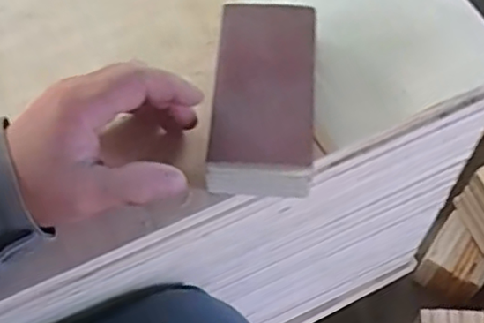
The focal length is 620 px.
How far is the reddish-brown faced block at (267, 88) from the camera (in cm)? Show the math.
Edges: (262, 4), (259, 197)
True size ≈ 14.0 cm
Size in the image = √((262 − 259)² + (197 − 4)²) = 193 px
Distance = focal length × true size ÷ size in the image = 620 × 14.0 ÷ 193 = 45.0 cm
